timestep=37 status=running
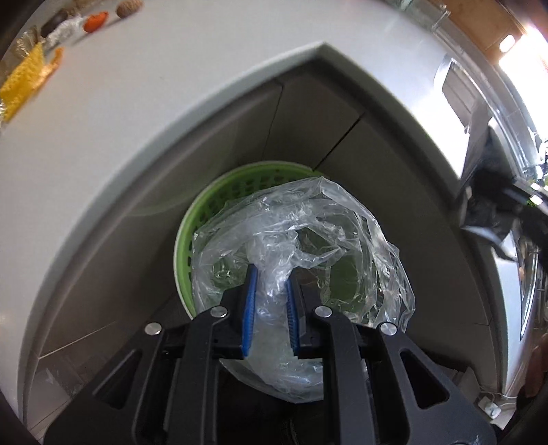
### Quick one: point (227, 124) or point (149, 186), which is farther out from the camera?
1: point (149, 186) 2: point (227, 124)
2

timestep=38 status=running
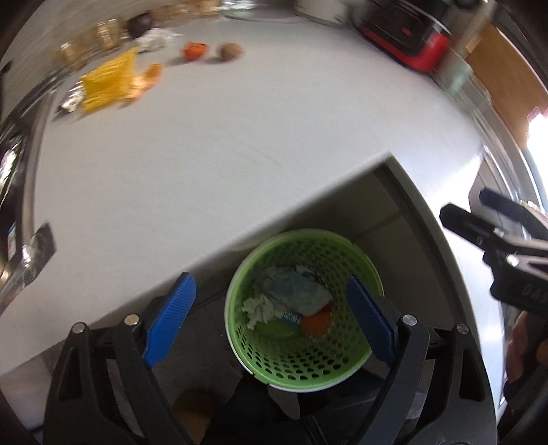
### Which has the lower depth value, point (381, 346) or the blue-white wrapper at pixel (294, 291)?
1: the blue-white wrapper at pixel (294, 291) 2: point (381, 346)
2

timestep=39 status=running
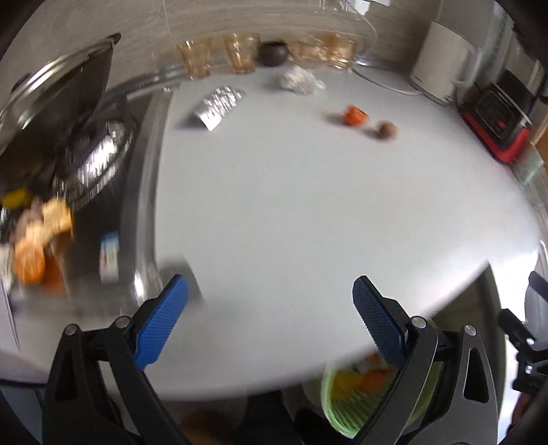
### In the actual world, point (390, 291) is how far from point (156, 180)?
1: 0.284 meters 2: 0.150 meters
1

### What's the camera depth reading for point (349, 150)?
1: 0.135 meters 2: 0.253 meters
2

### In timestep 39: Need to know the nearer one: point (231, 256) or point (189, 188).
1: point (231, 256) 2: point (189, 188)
1

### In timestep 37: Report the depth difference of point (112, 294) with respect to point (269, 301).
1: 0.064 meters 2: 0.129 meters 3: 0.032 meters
2

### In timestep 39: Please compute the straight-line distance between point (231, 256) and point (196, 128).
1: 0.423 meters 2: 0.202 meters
2

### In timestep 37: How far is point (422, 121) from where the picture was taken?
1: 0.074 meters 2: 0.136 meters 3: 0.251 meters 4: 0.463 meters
2

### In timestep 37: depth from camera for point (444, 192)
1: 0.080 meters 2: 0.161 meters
2

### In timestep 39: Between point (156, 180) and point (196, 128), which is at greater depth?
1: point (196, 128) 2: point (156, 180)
1

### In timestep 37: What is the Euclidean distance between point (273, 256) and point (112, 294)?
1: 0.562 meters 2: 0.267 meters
2

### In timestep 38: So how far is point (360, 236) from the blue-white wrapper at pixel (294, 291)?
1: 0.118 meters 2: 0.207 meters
2

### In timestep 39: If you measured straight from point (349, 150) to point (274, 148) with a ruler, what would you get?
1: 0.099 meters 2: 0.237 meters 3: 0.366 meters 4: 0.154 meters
1

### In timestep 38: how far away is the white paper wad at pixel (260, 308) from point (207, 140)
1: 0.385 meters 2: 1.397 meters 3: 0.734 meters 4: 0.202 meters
1

